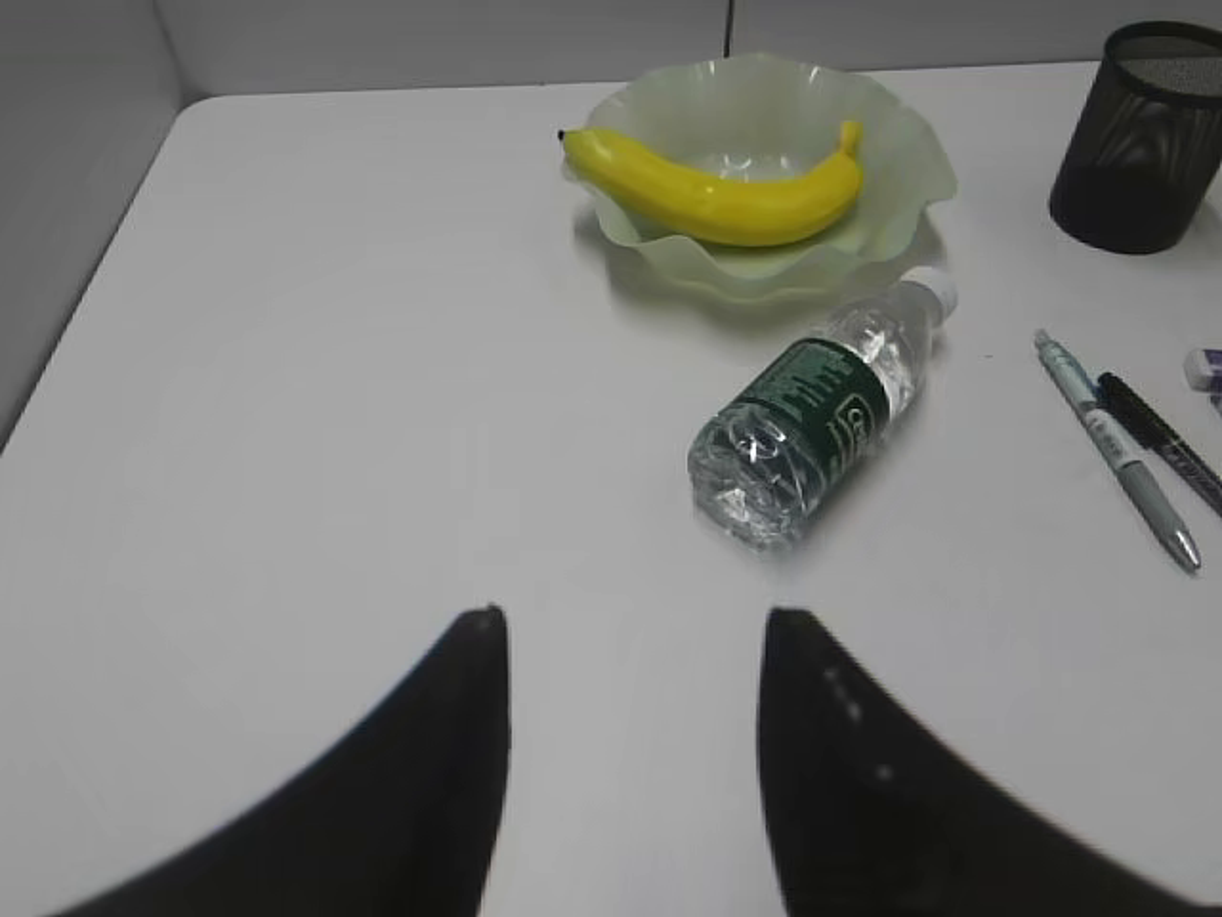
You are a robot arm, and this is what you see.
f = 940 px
Which horizontal direction in the image must a gripper holding the black pen at column 1152, row 430 go to deliver it to the yellow banana at column 711, row 209, right or left?
(A) right
(B) left
(B) left

Would a small pan to the right move the silver-grey pen at column 1121, row 453 closer to the edge of the picture?
(A) yes
(B) no
(B) no

If the black pen at column 1152, row 430 is nudged a bit to the left in the camera view, does the horizontal gap between it and the bottle at column 778, row 447 shrink?
(A) yes
(B) no
(A) yes

Which side of the bottle at column 778, row 447 is the silver-grey pen at column 1121, row 453 not on, left or right?
(A) left
(B) right
(A) left

